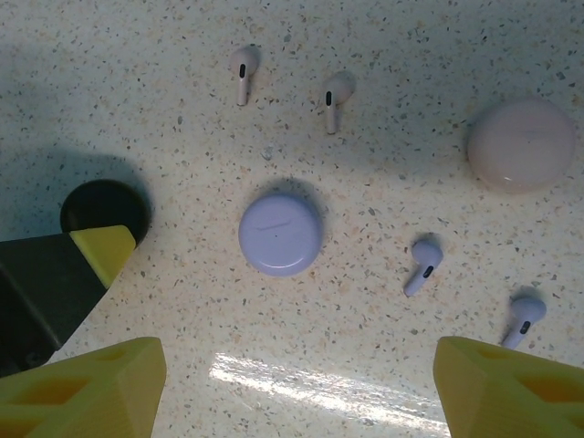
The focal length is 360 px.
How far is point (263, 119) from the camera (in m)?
0.222
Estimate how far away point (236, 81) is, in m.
0.225
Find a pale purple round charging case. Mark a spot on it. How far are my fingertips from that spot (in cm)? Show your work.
Where the fingertips would meet: pixel (298, 355), depth ≈ 9.3 cm
Pale purple round charging case: pixel (280, 227), depth ≈ 20.1 cm
Forward = object depth - fingertip depth = 20.1 - 9.3 = 10.8 cm
Right of the fingertips ≈ -0.9 cm
Down from the fingertips ≈ -3.2 cm
Distance = √(forward² + right² + down²) = √(10.8² + (-0.9)² + (-3.2)²) = 11.3 cm
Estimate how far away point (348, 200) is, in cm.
21.4
